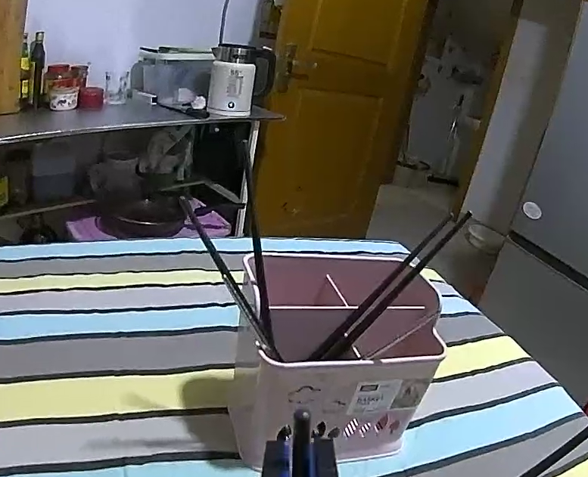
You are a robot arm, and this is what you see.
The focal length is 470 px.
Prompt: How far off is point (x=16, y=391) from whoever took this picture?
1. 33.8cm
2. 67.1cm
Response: 1. 33.8cm

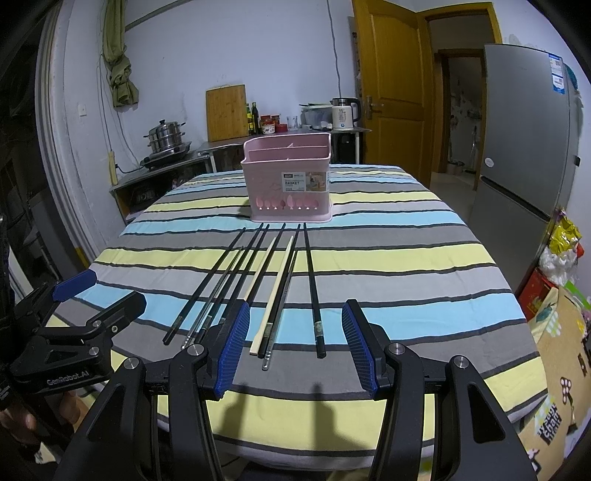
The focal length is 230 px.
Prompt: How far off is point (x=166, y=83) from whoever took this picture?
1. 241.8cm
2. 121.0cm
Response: 2. 121.0cm

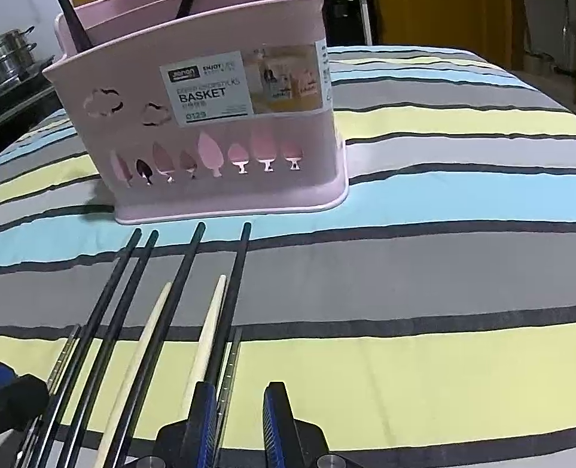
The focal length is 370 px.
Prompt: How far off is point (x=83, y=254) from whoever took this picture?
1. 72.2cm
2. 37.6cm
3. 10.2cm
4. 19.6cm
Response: 4. 19.6cm

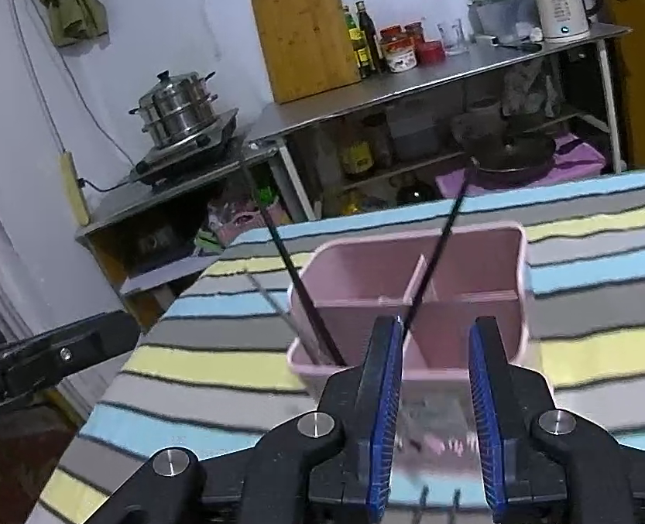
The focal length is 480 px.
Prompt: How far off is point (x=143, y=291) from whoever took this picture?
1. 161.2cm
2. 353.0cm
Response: 1. 161.2cm

